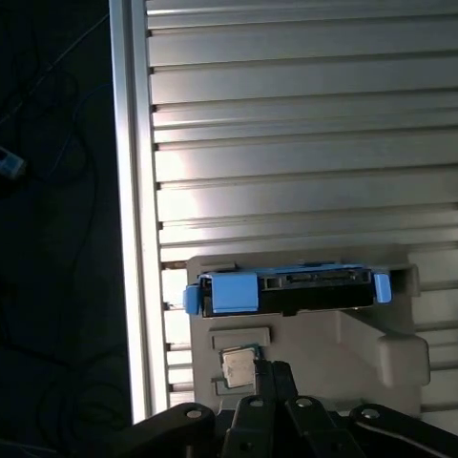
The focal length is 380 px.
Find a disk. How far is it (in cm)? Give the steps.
Location: (285, 290)
Edge pixels: (184, 298), (389, 283)
Apparent size = √((389 - 184)² + (298 - 283)²) = 206 px
True size ≈ 11.4 cm
Distance = focal length · true size / apparent size = 380 · 11.4 / 206 = 21.0 cm
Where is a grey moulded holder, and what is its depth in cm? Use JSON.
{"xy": [381, 353], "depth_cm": 23.2}
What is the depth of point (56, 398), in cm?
116.5
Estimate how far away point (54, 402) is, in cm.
116.4
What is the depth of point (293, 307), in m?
0.218
